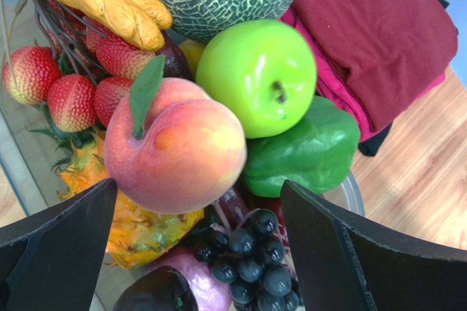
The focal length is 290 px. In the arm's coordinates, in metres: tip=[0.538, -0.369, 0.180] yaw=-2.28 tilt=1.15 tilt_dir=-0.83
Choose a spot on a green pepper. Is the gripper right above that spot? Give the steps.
Green pepper: at (307, 148)
Going straight down, the gripper lands at: (198, 188)
Offset right in the image ≈ 0.086 m
Offset up in the image ≈ 0.035 m
Image right, in the arm's axes = (cos(yaw), sin(yaw)) = (cos(-2.28), sin(-2.28)) = (-0.651, -0.759)
Image up, in the arm's axes = (-sin(yaw), cos(yaw)) = (0.759, -0.651)
Move = offset right * image right + offset up * image up = 0.086 * (-0.651, -0.759) + 0.035 * (0.759, -0.651) = (-0.029, -0.088) m
Goal = tip + move = (0.538, -0.369) + (-0.029, -0.088) = (0.509, -0.457) m
Distance to move = sqrt((-0.029)^2 + (-0.088)^2) = 0.093 m
Lined up (within 0.02 m)? 0.093 >= 0.02, so no
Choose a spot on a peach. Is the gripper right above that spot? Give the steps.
Peach: at (178, 148)
Going straight down, the gripper lands at: (198, 188)
Offset right in the image ≈ -0.015 m
Offset up in the image ≈ 0.013 m
Image right, in the arm's axes = (cos(yaw), sin(yaw)) = (cos(-2.28), sin(-2.28)) = (-0.651, -0.759)
Image up, in the arm's axes = (-sin(yaw), cos(yaw)) = (0.759, -0.651)
Move = offset right * image right + offset up * image up = -0.015 * (-0.651, -0.759) + 0.013 * (0.759, -0.651) = (0.020, 0.003) m
Goal = tip + move = (0.538, -0.369) + (0.020, 0.003) = (0.558, -0.366) m
Distance to move = sqrt(0.020^2 + 0.003^2) = 0.02022 m
Lined up (within 0.02 m)? 0.02022 >= 0.02, so no
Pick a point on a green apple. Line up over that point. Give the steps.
Green apple: at (260, 74)
Going straight down, the gripper lands at: (198, 188)
Offset right in the image ≈ 0.035 m
Offset up in the image ≈ 0.067 m
Image right, in the arm's axes = (cos(yaw), sin(yaw)) = (cos(-2.28), sin(-2.28)) = (-0.651, -0.759)
Image up, in the arm's axes = (-sin(yaw), cos(yaw)) = (0.759, -0.651)
Move = offset right * image right + offset up * image up = 0.035 * (-0.651, -0.759) + 0.067 * (0.759, -0.651) = (0.028, -0.070) m
Goal = tip + move = (0.538, -0.369) + (0.028, -0.070) = (0.566, -0.439) m
Distance to move = sqrt(0.028^2 + (-0.070)^2) = 0.075 m
Lined up before moving (within 0.02 m)? 0.075 >= 0.02, so no
